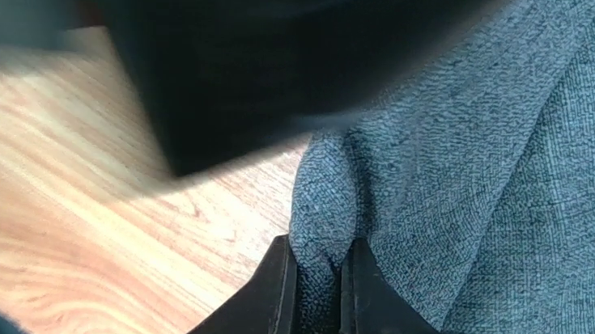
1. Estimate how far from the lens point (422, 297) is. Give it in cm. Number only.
14.5
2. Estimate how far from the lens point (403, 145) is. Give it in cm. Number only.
14.5
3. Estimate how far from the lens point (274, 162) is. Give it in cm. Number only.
17.4
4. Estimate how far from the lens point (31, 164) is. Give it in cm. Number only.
20.2
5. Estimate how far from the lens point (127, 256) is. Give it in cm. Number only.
19.1
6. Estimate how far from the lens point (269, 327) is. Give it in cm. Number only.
8.6
